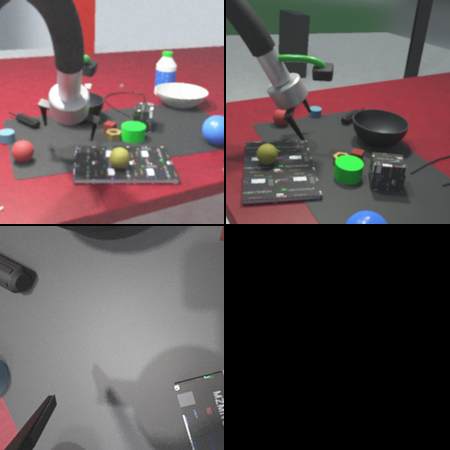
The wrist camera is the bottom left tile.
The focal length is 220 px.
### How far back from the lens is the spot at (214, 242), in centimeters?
15.0 cm

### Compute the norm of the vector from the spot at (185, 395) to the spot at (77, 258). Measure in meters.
0.141 m

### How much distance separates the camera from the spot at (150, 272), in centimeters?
16.6 cm

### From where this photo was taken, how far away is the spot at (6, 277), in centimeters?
18.5 cm

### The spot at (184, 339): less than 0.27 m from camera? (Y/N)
Y

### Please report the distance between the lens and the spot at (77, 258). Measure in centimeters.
18.9 cm

